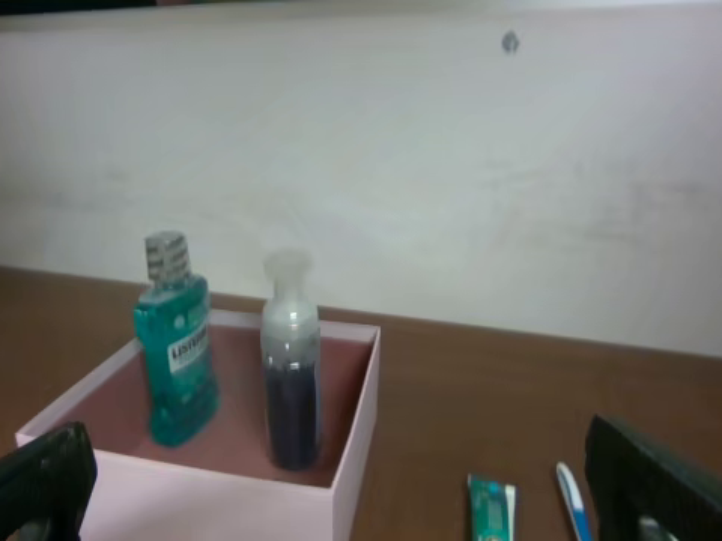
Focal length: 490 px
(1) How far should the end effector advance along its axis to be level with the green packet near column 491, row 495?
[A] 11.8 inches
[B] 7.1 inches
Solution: [B] 7.1 inches
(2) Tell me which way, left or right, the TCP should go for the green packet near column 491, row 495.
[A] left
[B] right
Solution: [B] right
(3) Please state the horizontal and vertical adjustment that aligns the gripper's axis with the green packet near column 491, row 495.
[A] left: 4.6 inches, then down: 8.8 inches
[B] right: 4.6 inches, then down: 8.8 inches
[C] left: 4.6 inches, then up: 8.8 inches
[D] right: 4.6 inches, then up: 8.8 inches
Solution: [B] right: 4.6 inches, then down: 8.8 inches
